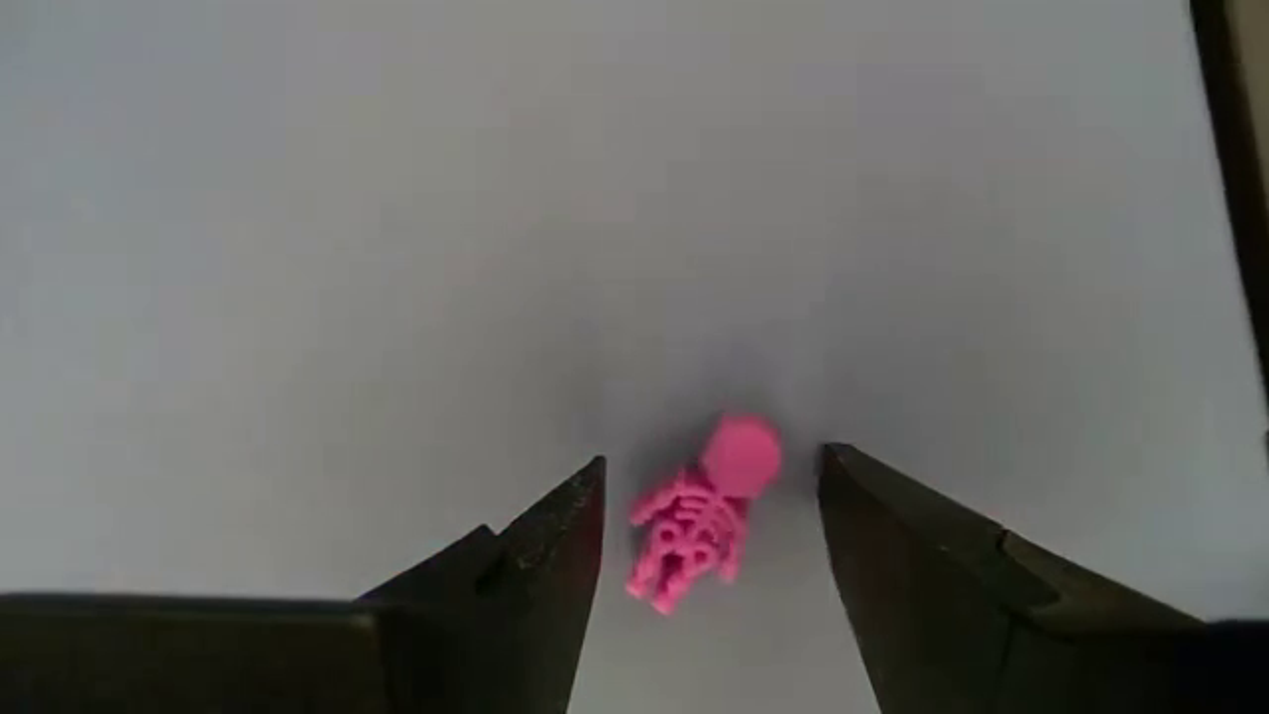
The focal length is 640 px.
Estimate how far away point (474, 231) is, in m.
0.107
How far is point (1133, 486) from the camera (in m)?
0.111
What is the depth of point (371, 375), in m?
0.113
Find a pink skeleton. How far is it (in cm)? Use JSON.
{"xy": [694, 508], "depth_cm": 10.1}
